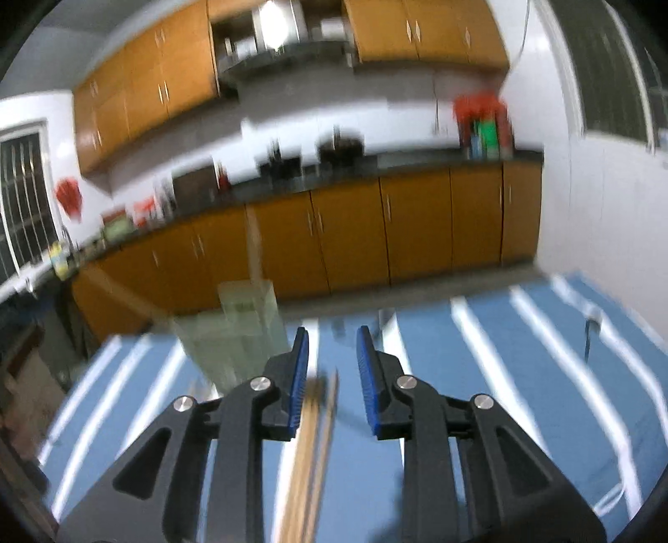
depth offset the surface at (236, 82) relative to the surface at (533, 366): 110 cm.
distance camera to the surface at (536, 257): 148 cm.
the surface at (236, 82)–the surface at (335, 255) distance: 144 cm.
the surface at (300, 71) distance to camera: 145 cm.
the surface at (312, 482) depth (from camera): 20 cm.
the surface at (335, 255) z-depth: 150 cm.
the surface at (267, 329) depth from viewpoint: 25 cm.
